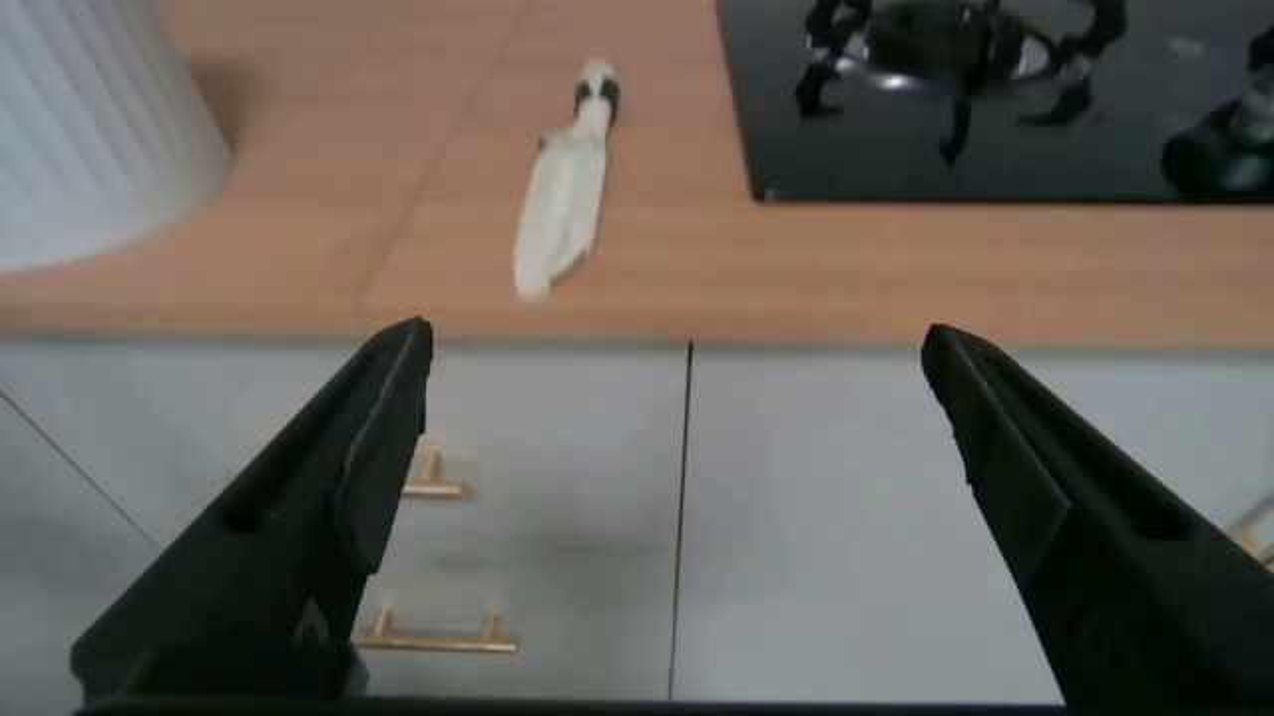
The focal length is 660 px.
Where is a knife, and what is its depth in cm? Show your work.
Pixel: (564, 179)
Edges: (530, 173), (603, 186)
Apparent span = √((603 - 530)² + (186 - 173)²) = 74 px
True span ≈ 3.9 cm
Distance = focal length × true span / apparent span = 660 × 3.9 / 74 = 34.8 cm
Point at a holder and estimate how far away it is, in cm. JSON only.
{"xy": [90, 110], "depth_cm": 31.7}
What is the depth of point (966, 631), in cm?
54.7
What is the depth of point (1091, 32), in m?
0.474
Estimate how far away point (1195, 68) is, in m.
0.481
